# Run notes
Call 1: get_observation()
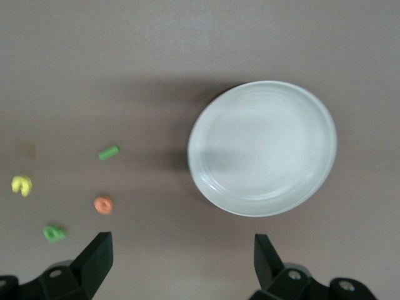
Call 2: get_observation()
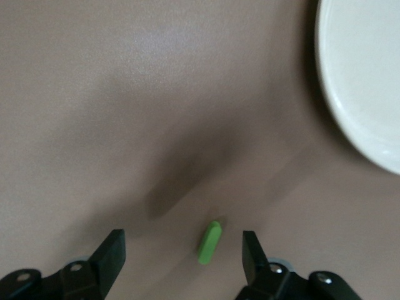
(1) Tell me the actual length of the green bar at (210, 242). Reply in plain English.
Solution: 0.033 m, roughly.
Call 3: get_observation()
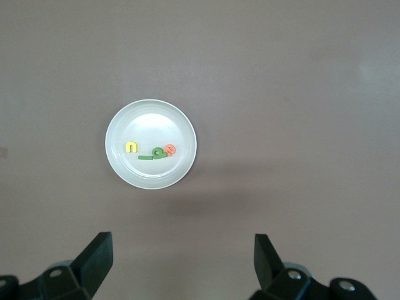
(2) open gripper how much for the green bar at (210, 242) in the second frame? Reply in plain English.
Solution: Close to 0.012 m.
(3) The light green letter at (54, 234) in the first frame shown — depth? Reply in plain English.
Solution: It's 0.401 m away.
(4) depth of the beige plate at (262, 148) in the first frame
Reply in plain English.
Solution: It's 0.347 m away.
